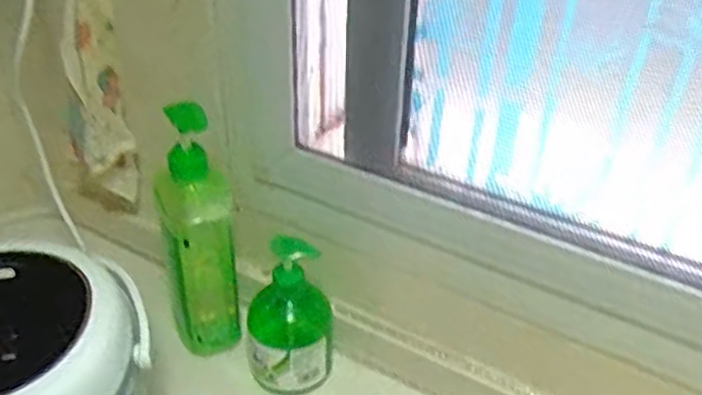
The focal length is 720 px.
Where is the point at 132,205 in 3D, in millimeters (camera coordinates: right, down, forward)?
(-258, 9, 848)

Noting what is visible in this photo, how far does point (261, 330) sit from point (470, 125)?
0.949 ft

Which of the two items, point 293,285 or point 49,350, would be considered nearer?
point 49,350

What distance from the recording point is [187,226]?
2.143 ft

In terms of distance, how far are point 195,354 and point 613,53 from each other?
493mm

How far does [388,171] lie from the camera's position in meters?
0.655

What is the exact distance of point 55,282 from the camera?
54.2 centimetres

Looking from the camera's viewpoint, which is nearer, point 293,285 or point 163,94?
point 293,285

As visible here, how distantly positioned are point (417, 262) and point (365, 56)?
0.669ft

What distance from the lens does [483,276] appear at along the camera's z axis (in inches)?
26.14

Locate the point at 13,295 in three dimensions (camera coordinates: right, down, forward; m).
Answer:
(-0.252, 0.073, 0.535)

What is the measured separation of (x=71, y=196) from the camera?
0.853 metres

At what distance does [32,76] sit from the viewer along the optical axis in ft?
3.278

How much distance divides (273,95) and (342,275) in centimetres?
19.4

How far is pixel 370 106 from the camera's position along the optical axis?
24.79 inches

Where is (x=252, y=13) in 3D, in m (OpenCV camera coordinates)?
(-0.093, -0.175, 0.681)

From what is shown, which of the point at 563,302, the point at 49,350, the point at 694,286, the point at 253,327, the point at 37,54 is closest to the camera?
the point at 49,350

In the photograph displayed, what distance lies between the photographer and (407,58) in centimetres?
58.9

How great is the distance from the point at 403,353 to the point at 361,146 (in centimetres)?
22.2

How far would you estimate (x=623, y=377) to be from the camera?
63.1cm

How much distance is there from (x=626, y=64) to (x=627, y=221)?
0.413 feet

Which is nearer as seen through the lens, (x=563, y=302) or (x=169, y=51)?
(x=563, y=302)

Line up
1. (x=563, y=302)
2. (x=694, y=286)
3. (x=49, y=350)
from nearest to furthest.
(x=49, y=350), (x=694, y=286), (x=563, y=302)
